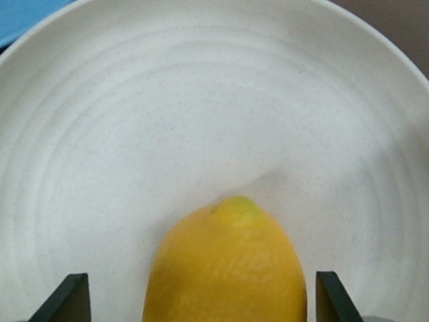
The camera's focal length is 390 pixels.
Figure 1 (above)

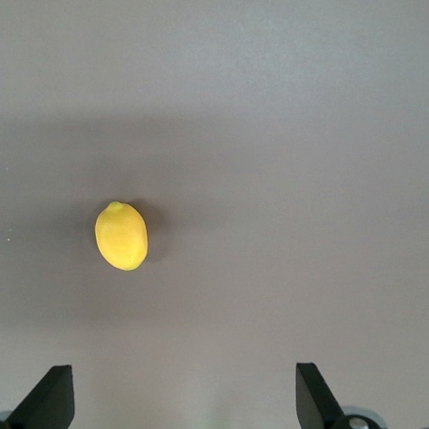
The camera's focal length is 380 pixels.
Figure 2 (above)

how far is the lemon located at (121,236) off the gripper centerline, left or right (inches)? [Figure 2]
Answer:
About 3.7 inches left, I think.
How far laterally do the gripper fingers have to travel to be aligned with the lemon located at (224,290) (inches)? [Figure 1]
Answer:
Best guess: 0.4 inches right.
